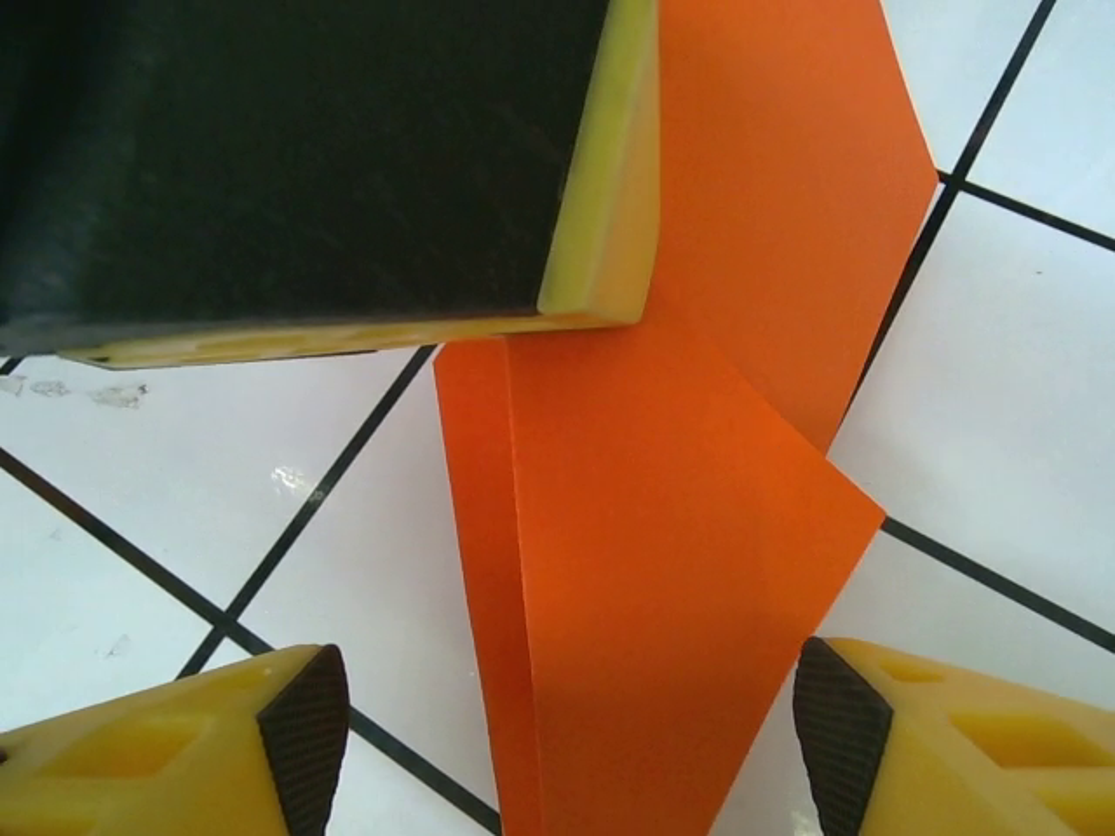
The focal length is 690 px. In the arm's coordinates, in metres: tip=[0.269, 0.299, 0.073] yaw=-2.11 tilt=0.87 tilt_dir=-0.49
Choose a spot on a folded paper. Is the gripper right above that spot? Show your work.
Folded paper: pixel (680, 575)
Spot straight below the gripper: (574, 681)
Error right in the picture ≈ 0.016 m
Error up in the picture ≈ 0.014 m
Picture right, in the arm's axes = (cos(yaw), sin(yaw)) = (cos(-2.11), sin(-2.11)) = (-0.513, -0.858)
Picture up, in the arm's axes = (-sin(yaw), cos(yaw)) = (0.858, -0.513)
Move = error right × picture right + error up × picture up = 0.016 × (-0.513, -0.858) + 0.014 × (0.858, -0.513) = (0.004, -0.021) m
Target = tip + move = (0.269, 0.299) + (0.004, -0.021) = (0.273, 0.278) m
Distance to move = √(0.004² + (-0.021)²) = 0.021 m
Lined up (within 0.02 m)? 0.021 ≥ 0.02, so no
